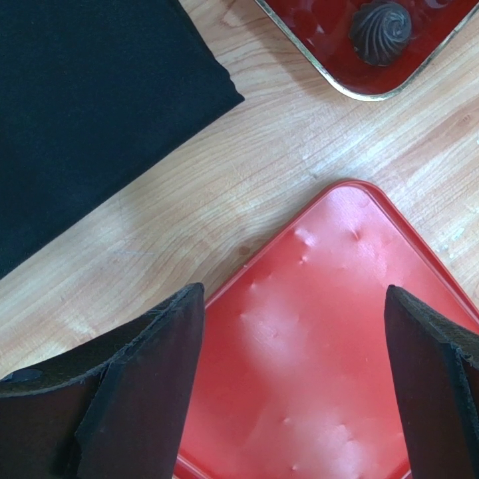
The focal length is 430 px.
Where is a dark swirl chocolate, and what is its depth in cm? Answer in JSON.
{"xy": [380, 30], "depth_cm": 19.8}
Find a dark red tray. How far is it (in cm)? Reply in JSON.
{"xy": [312, 20], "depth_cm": 20.6}
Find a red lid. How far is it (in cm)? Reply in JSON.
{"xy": [294, 414], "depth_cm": 25.4}
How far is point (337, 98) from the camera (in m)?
0.219
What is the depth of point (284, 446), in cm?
25.8
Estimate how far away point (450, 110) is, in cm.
23.5
